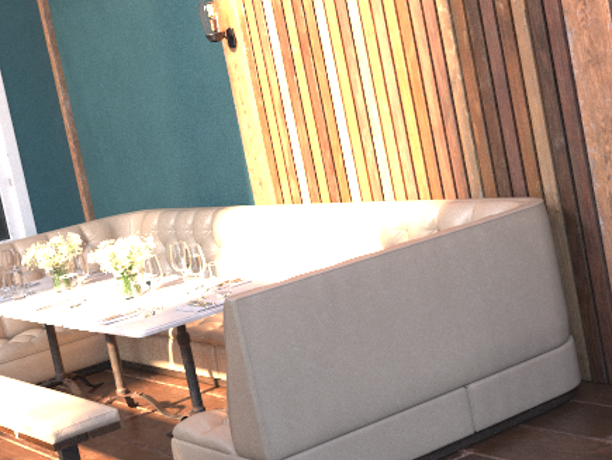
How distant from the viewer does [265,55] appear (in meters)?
7.02

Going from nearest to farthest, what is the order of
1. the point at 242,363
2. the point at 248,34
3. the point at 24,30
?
the point at 242,363 < the point at 248,34 < the point at 24,30

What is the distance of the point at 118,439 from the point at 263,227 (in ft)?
5.12

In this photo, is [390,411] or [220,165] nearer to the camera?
[390,411]

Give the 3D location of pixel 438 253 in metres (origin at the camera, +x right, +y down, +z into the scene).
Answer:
(0.52, 0.09, 4.85)

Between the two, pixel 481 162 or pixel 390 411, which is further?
pixel 481 162

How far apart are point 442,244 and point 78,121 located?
522cm

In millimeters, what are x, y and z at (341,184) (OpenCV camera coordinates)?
(190, -243, 6704)

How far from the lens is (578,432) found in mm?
4870

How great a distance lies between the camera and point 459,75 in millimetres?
5722

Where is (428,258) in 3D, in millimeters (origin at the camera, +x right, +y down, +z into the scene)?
(474, 109, 4824)

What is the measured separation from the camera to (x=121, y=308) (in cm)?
576

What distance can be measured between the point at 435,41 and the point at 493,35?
0.39m

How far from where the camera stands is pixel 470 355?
4929 millimetres

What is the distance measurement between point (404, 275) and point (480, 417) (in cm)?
68

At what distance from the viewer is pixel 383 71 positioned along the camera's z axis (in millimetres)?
6192

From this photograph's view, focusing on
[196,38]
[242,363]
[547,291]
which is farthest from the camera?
[196,38]

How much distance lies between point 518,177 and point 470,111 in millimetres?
398

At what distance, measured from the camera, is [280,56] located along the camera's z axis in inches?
271

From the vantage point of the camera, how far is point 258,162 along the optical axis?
7.37 meters

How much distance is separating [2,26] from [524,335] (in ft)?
18.5

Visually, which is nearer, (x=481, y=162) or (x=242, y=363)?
(x=242, y=363)

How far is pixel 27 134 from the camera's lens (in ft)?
30.9
